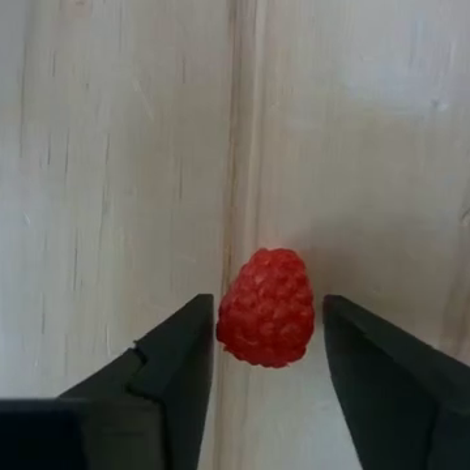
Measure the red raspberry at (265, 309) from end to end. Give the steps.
True span: about 2.8 cm
Endpoints: (265, 248), (265, 367)
Span in pixels = 367 - 248 = 119 px
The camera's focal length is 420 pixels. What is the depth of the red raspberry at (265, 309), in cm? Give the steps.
Depth = focal length * true span / span in pixels = 420 * 2.8 / 119 = 9.9 cm
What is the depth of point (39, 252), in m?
0.12
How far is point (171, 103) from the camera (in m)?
0.11
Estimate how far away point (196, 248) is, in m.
0.11
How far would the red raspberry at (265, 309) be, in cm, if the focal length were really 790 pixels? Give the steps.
Depth = focal length * true span / span in pixels = 790 * 2.8 / 119 = 18.6 cm
